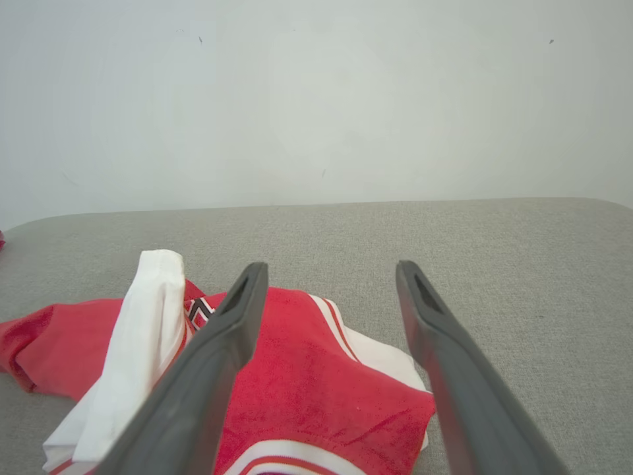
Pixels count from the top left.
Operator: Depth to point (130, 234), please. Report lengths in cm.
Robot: 45.7 centimeters.
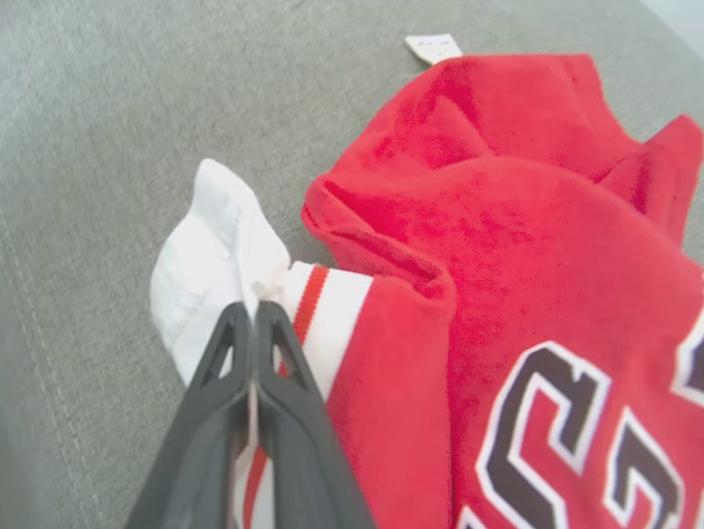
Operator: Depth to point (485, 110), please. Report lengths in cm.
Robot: 21.2 centimeters.
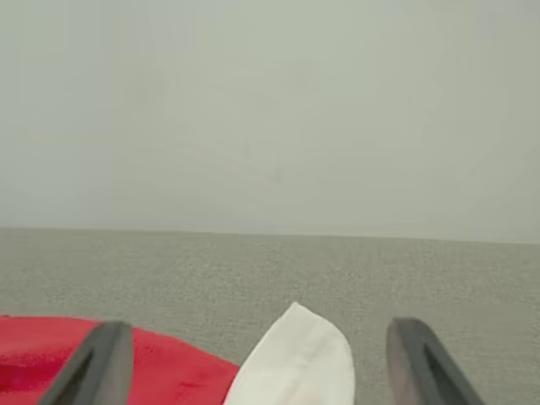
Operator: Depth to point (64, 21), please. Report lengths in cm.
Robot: 66.1 centimeters.
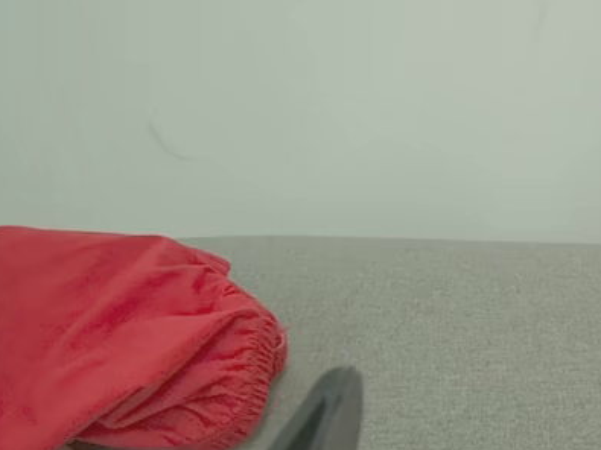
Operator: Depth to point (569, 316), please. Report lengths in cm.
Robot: 36.7 centimeters.
